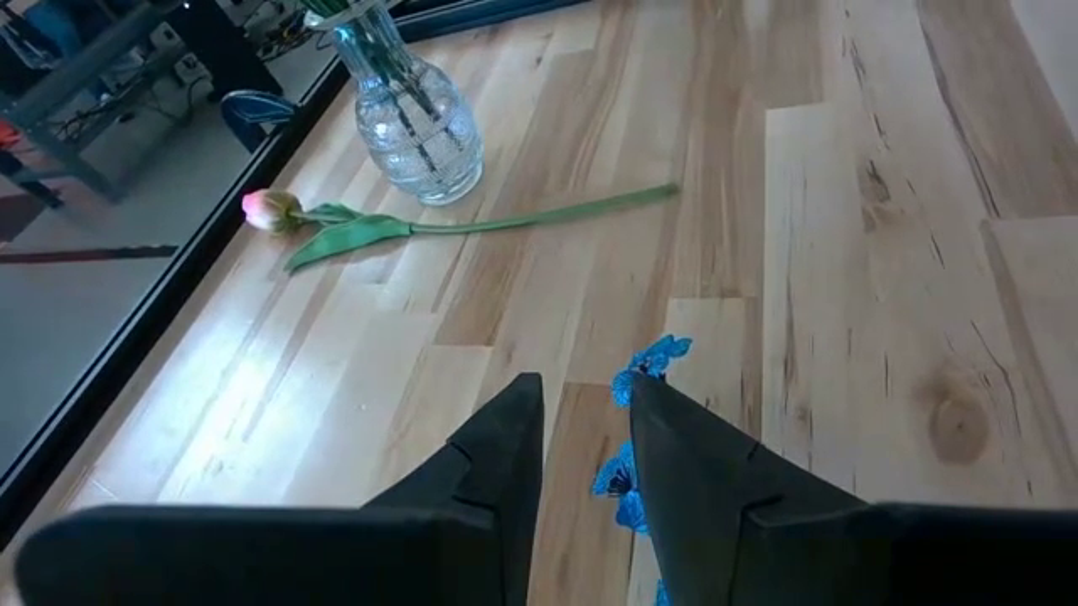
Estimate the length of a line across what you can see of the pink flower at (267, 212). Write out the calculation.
Real size ≈ 3.9 cm
Edges: (245, 212), (295, 212)
Apparent size = 295 - 245 = 50 px
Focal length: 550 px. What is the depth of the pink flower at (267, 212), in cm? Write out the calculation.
Depth = focal length * real size / apparent size = 550 * 3.9 / 50 = 42.9 cm
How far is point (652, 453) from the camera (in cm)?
8.9
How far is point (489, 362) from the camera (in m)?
0.281
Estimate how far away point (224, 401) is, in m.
0.331
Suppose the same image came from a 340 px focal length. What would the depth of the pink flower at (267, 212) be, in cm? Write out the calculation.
Depth = focal length * real size / apparent size = 340 * 3.9 / 50 = 26.5 cm
